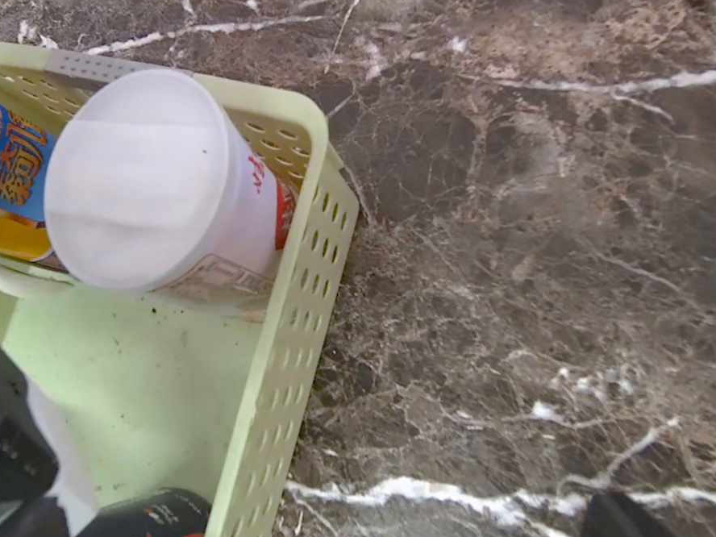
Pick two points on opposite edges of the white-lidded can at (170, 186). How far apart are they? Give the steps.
True size ≈ 6.2 cm
Opposite edges: (154, 291), (188, 75)
Size in pixels = √((188 − 154)² + (291 − 75)²) = 219 px
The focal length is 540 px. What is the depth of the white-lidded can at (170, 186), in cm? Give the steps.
Depth = focal length × true size / size in pixels = 540 × 6.2 / 219 = 15.3 cm
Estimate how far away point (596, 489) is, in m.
0.212
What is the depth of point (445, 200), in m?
0.257
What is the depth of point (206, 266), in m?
0.162
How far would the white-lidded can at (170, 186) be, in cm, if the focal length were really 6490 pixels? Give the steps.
Depth = focal length × true size / size in pixels = 6490 × 6.2 / 219 = 183.7 cm
